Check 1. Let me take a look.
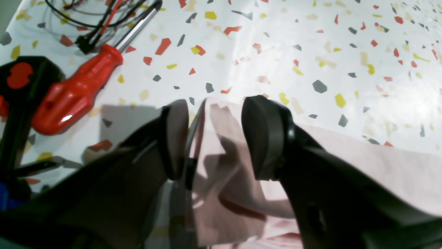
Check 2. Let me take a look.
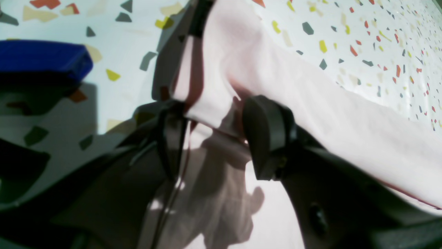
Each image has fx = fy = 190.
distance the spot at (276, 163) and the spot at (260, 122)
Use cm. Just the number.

2.0

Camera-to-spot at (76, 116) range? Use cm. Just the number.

10.0

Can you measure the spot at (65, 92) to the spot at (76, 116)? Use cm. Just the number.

1.4

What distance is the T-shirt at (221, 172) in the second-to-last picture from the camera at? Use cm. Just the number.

14.2

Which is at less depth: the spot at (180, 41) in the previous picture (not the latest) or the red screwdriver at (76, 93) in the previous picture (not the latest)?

red screwdriver at (76, 93) in the previous picture (not the latest)

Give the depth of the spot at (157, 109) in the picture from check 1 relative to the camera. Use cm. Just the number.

16.1

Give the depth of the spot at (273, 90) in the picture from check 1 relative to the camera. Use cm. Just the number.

17.9

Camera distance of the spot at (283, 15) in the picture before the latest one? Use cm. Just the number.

20.5

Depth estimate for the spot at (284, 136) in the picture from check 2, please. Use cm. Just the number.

7.9

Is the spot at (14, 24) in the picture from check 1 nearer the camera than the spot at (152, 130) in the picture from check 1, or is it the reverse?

spot at (152, 130) in the picture from check 1

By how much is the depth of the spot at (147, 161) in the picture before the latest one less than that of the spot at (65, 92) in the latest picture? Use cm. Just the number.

2.4

